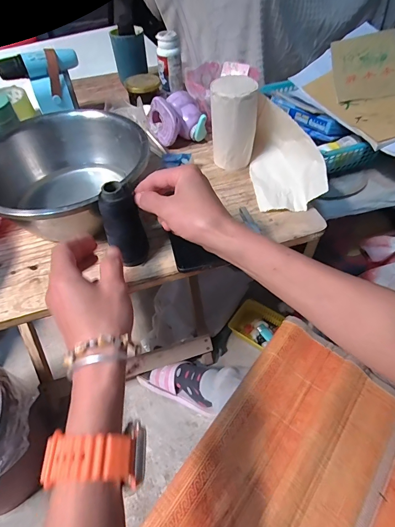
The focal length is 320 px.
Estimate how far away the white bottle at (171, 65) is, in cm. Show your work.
Edges: (166, 30), (172, 93)
Real span ~ 12.9 cm
Apparent span = sqrt((172 - 166)**2 + (93 - 30)**2) = 63 px
Depth = focal length * real span / apparent span = 320 * 12.9 / 63 = 65.5 cm
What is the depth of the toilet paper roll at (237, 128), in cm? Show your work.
Edges: (234, 75), (234, 170)
Real span ~ 14.6 cm
Apparent span = 170 - 75 = 95 px
Depth = focal length * real span / apparent span = 320 * 14.6 / 95 = 49.2 cm
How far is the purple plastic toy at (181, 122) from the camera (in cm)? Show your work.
Edges: (148, 119), (206, 119)
Real span ~ 10.1 cm
Apparent span = 206 - 148 = 58 px
Depth = focal length * real span / apparent span = 320 * 10.1 / 58 = 55.7 cm
